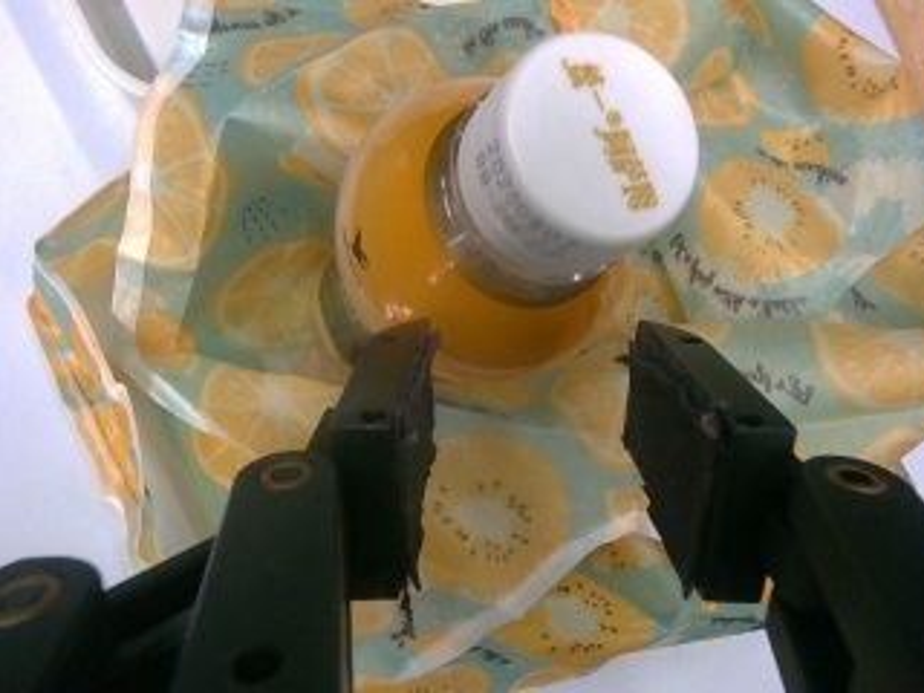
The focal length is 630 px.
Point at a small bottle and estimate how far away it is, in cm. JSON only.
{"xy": [518, 177], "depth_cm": 7.8}
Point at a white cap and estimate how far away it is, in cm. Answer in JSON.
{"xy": [578, 151], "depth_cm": 7.9}
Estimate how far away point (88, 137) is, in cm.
21.6
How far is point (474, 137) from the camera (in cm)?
8.6
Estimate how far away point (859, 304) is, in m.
0.22
